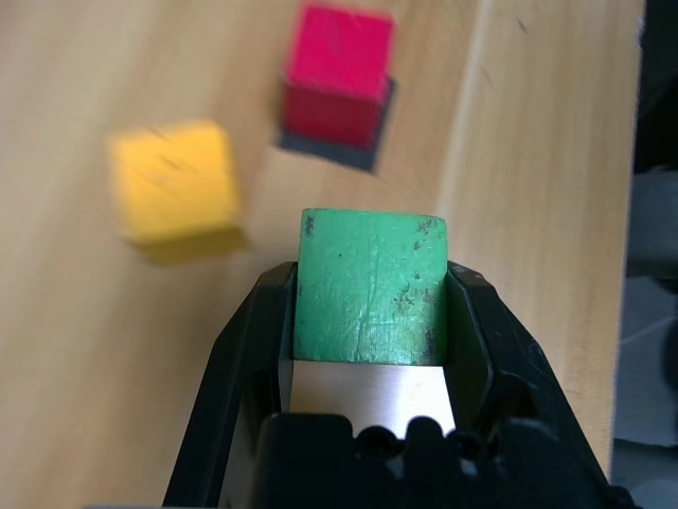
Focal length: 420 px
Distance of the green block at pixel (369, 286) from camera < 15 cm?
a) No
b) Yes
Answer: b)
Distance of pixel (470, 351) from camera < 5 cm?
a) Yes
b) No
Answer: b)
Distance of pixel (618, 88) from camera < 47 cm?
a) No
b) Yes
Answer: b)
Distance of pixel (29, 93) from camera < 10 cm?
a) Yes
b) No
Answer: b)
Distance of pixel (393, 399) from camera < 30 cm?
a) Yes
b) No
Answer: a)
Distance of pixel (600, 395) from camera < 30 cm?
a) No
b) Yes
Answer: b)
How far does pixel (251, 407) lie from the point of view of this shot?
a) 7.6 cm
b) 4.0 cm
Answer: a)
